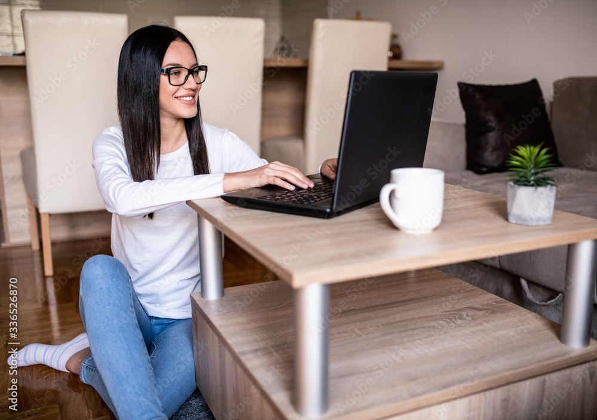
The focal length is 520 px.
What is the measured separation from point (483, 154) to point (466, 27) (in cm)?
109

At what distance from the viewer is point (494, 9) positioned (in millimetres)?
2500

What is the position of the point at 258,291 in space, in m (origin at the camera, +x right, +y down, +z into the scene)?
(-0.08, 0.16, 1.00)

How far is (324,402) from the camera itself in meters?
0.61

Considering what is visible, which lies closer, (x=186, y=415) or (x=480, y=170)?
(x=186, y=415)

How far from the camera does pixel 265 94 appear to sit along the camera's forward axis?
9.04ft

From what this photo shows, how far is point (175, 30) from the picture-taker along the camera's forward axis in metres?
1.17

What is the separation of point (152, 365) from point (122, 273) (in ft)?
0.65

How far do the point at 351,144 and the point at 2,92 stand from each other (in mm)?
2130

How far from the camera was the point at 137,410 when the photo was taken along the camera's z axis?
869 millimetres

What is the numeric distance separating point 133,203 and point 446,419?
588 mm

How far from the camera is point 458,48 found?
278cm

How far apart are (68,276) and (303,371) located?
1.69 m

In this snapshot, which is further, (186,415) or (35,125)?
(35,125)

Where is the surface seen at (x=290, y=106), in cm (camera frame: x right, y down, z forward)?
(-4, -56, 283)

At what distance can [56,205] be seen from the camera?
6.63 feet

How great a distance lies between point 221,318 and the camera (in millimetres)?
875

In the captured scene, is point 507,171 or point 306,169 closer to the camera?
point 507,171

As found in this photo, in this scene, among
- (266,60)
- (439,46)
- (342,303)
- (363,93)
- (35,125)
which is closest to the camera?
(363,93)

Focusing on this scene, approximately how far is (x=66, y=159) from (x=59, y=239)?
0.67 meters

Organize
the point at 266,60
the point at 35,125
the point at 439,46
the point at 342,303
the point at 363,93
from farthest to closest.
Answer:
the point at 439,46, the point at 266,60, the point at 35,125, the point at 342,303, the point at 363,93

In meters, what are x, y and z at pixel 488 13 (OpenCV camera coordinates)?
(0.93, -0.96, 2.54)

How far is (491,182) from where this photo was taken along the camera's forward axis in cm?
172
